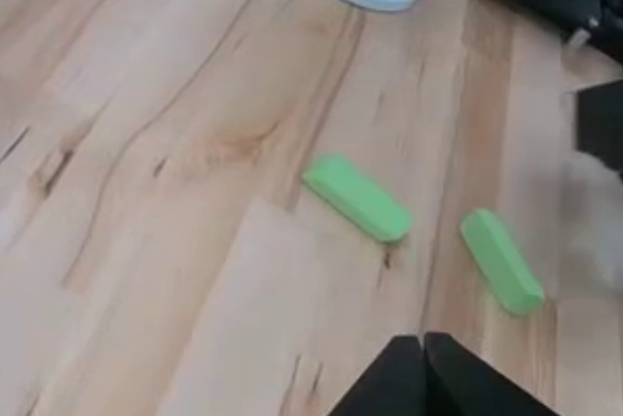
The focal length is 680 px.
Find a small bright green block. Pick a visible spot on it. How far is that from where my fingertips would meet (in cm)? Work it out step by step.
Where the fingertips would meet: pixel (426, 360), depth ≈ 11.0 cm
Small bright green block: pixel (515, 287), depth ≈ 35.3 cm
Ahead = object depth - fingertip depth = 35.3 - 11.0 = 24.3 cm
Right of the fingertips ≈ 6.9 cm
Down from the fingertips ≈ 0.4 cm
Total distance = √(ahead² + right² + down²) = √(24.3² + 6.9² + 0.4²) = 25.3 cm
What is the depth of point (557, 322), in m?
0.371
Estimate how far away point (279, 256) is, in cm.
31.5
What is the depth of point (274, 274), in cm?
30.8
